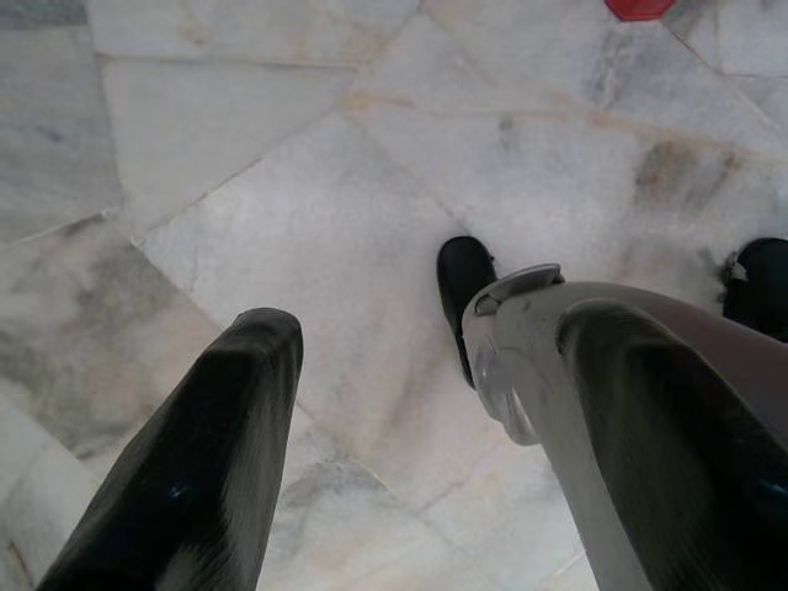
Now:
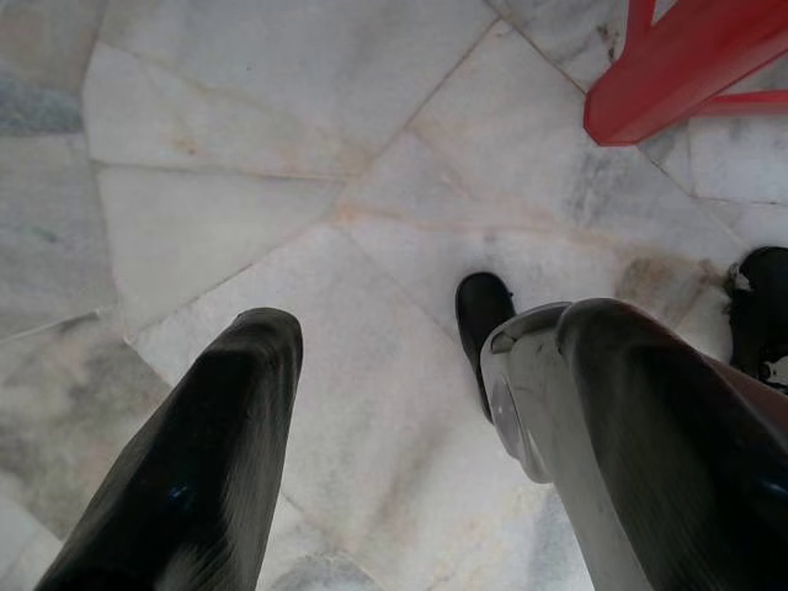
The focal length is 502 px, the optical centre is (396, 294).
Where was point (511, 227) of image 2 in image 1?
[528, 112]
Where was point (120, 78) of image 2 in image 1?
out of view
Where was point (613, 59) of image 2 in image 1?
out of view
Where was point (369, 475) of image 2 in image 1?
[382, 376]
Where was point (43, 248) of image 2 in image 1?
[48, 148]
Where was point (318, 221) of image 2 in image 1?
[328, 110]
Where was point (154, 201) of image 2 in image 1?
[160, 94]
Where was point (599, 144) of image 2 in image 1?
[620, 19]
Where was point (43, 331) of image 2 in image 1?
[49, 235]
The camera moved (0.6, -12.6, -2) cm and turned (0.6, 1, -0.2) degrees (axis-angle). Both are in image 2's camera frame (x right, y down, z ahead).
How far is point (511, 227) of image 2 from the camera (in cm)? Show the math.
Same point in image 1: (528, 112)
Lens distortion: small
Corrected for the turn = (528, 112) rotated by (-0.6, -1, 0.2) degrees = (519, 119)
Disparity in y = 119 - 227 = -108 px
Pixels from centre = 119 - 294 = -175 px
Depth = (focal length * move down - pixels from centre * move ahead) / disparity = (502 * (-12.6) - (-175) * (-2)) / (-108) = (-6325.2 - 350) / (-108) = -6675.2 / (-108) = 61.8 cm
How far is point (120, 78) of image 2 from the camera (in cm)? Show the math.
Same point in image 1: out of view, so can't triangulate
Depth ≈ 63.4 cm
